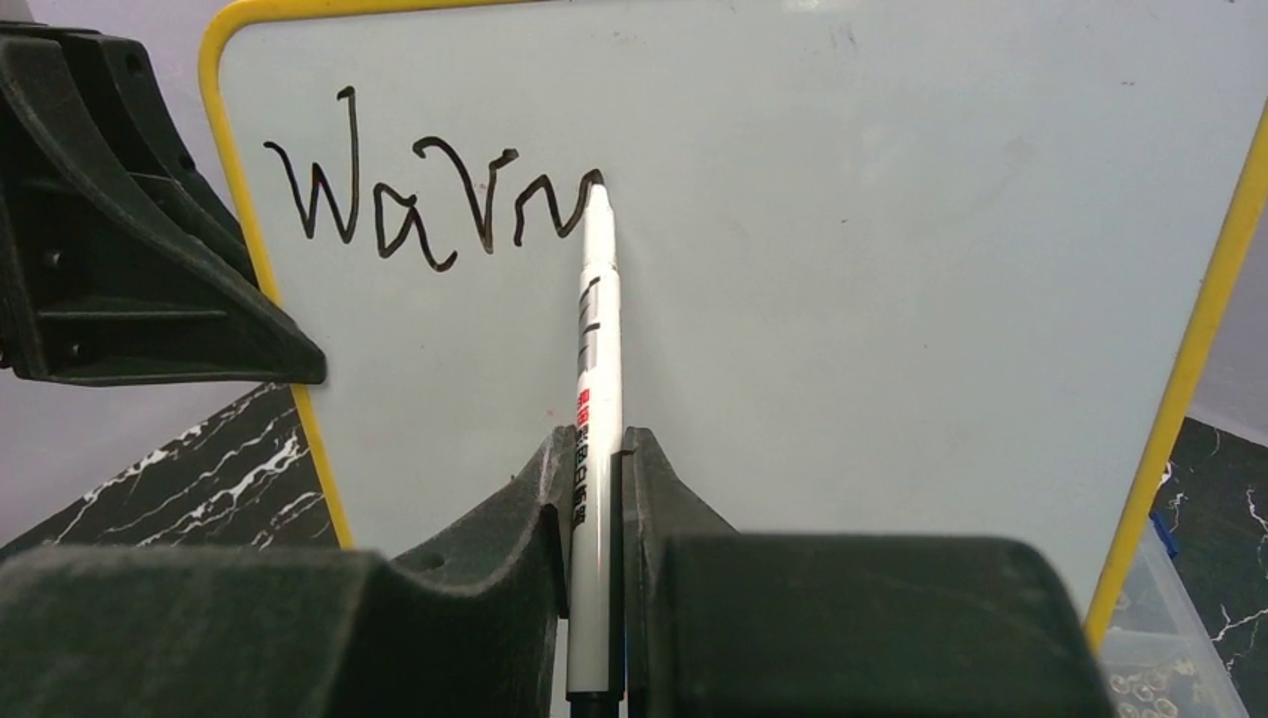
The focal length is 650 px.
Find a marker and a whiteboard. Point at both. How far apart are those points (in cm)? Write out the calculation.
Marker: at (595, 621), depth ≈ 10.8 cm
Whiteboard: at (921, 180), depth ≈ 16.0 cm
Difference across the image ≈ 11.8 cm
Depth difference = 16.0 - 10.8 = 5.2 cm
Straight-line distance = √(difference across the image² + depth difference²) = √(11.8² + 5.2²) = 12.9 cm
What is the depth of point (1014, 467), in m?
0.188
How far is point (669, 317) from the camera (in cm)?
19.2
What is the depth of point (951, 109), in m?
0.152
